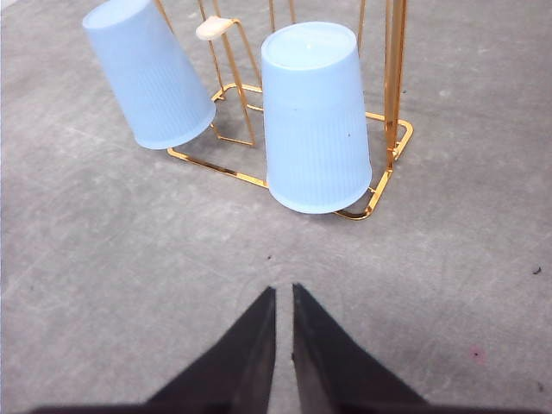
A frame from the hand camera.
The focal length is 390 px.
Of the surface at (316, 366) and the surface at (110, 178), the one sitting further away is the surface at (110, 178).
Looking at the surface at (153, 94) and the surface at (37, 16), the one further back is the surface at (37, 16).
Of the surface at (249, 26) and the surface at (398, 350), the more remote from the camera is the surface at (249, 26).
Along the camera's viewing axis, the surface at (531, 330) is 0.249 meters out.
